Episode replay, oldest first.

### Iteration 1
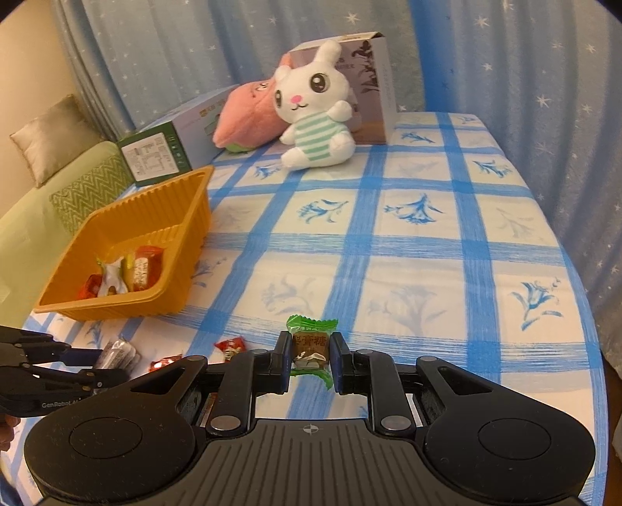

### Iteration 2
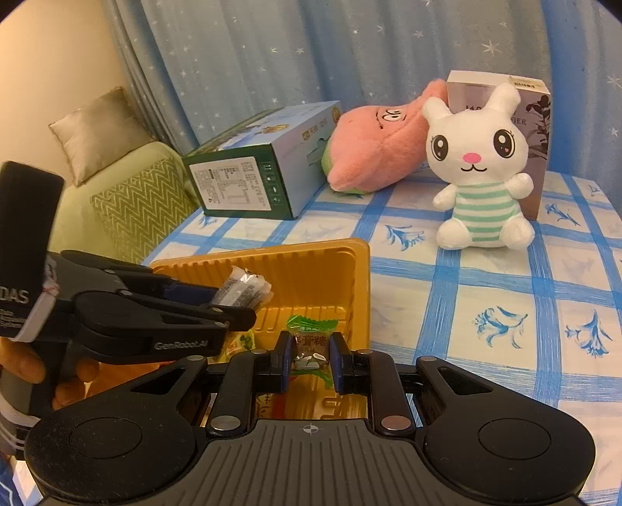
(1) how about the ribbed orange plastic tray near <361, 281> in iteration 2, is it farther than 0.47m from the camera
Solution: No.
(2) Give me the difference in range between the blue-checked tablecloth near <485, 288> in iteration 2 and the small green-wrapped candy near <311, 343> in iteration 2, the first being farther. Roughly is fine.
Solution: 0.13m.
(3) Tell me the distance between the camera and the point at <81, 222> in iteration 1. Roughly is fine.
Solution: 0.97m.
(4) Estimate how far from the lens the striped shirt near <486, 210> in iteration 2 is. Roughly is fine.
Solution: 0.26m.
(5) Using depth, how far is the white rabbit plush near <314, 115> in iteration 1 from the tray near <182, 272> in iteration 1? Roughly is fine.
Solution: 0.27m.
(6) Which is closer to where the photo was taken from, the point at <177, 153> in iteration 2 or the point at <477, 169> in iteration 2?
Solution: The point at <477, 169> in iteration 2.
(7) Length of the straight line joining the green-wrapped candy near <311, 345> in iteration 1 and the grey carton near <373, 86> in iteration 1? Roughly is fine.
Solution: 0.40m.
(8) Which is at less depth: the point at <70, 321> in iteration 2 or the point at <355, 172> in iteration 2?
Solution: The point at <70, 321> in iteration 2.
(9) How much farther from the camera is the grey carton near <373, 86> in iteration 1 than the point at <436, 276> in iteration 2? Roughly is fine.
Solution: 0.07m.
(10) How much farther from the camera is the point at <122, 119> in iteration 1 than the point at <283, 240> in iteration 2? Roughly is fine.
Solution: 0.67m.
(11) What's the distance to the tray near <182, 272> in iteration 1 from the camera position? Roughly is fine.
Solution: 0.28m.
